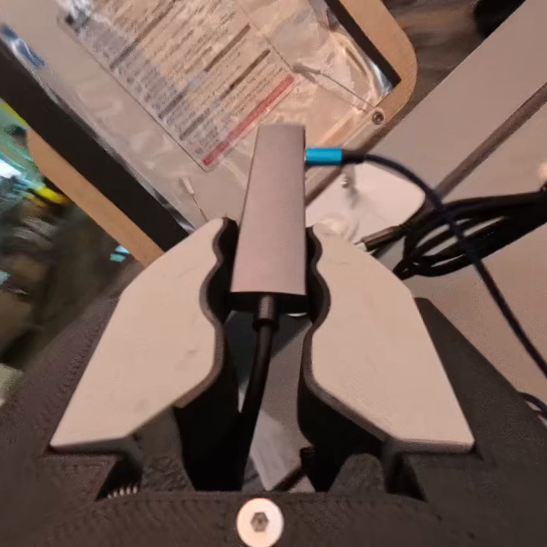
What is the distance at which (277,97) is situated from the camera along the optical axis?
0.363 meters

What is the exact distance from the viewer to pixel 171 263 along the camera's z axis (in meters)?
0.105

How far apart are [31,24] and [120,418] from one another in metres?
0.384

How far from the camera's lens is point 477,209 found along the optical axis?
0.157 meters

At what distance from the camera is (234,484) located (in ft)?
0.303

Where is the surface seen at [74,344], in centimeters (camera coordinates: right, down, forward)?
(-4.2, 1.5, 8.2)

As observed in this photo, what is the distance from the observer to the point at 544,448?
6.4cm

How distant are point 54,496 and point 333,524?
40mm

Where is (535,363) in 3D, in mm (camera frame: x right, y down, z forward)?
(199, 68, 299)

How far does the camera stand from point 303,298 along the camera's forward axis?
105mm

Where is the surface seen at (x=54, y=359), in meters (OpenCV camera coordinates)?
(-0.044, 0.017, 0.078)

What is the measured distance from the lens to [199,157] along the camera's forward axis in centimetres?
36.8

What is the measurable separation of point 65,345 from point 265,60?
0.349 meters

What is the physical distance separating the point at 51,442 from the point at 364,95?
15.31 inches

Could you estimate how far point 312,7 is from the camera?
348mm

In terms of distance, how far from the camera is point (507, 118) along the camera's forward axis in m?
0.450
